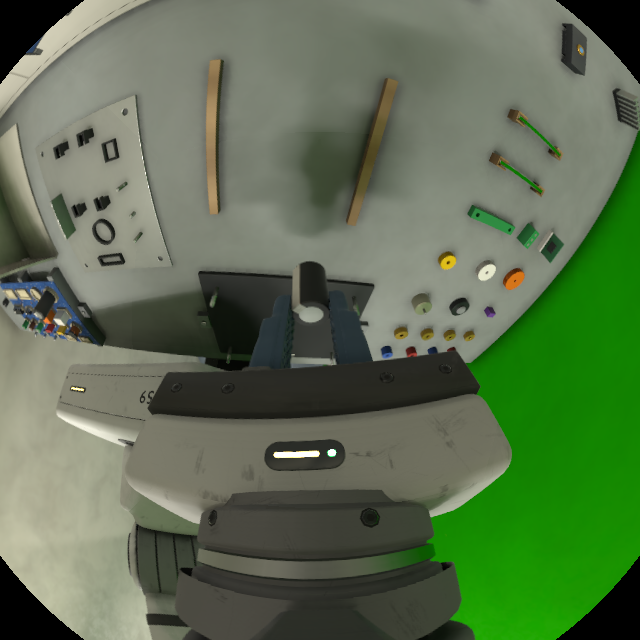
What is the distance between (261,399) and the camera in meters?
0.067

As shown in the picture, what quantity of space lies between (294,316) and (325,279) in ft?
0.116

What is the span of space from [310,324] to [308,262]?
0.146 ft

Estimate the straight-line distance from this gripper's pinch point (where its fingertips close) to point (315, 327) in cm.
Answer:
15.4

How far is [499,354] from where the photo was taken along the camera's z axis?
0.394 metres

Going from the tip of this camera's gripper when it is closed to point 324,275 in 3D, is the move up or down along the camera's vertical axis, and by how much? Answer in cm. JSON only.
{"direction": "up", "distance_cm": 2.2}

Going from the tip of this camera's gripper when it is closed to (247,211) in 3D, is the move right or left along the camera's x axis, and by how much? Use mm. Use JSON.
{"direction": "left", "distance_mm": 57}

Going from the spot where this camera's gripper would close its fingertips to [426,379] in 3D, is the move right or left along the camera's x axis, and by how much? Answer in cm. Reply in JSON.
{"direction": "right", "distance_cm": 3.9}

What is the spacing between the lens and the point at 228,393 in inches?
2.73

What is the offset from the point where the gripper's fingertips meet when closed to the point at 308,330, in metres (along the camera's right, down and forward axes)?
(-0.009, 0.024, 0.157)

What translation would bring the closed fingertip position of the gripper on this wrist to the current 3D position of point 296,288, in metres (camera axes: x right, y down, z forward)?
(-0.009, -0.011, -0.007)

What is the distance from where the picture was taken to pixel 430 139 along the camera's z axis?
0.454ft

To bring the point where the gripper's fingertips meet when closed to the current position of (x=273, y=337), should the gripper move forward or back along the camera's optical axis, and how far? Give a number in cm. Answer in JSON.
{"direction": "back", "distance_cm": 4.8}

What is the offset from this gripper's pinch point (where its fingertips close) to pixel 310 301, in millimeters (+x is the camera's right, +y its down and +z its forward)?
(0, -1, -19)

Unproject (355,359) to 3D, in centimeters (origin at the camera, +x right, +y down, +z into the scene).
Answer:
(1.5, 1.6, 9.7)

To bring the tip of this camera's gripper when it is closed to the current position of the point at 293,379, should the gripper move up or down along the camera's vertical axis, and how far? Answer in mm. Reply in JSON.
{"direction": "down", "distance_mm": 29}

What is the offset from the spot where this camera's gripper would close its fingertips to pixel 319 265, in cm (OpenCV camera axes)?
(0.6, -2.9, 0.6)

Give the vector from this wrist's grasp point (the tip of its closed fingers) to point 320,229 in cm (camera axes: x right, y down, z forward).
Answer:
(0.7, -7.3, 4.5)

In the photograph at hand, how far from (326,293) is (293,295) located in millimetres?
22

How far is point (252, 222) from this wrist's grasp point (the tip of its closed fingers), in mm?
100
